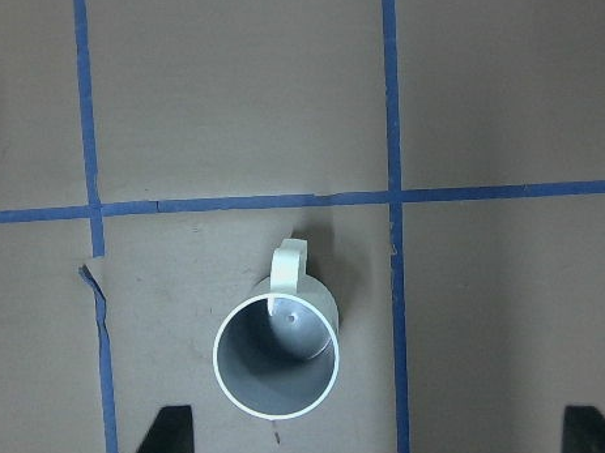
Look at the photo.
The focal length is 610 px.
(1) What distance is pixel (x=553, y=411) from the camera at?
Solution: about 48.4 centimetres
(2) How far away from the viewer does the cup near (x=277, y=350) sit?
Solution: about 49.1 centimetres
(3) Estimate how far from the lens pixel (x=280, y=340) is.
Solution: about 49.2 centimetres
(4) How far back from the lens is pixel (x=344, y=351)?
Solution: about 49.3 centimetres
